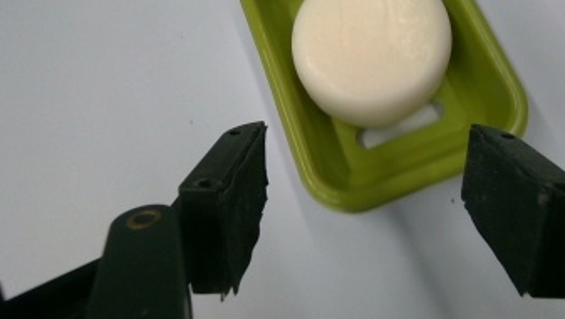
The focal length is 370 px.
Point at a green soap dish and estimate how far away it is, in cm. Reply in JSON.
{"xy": [356, 177], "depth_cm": 16.1}
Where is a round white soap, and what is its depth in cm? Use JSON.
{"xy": [371, 42], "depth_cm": 14.1}
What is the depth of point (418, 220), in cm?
16.8
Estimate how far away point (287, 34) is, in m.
0.18
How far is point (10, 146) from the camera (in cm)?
21.3
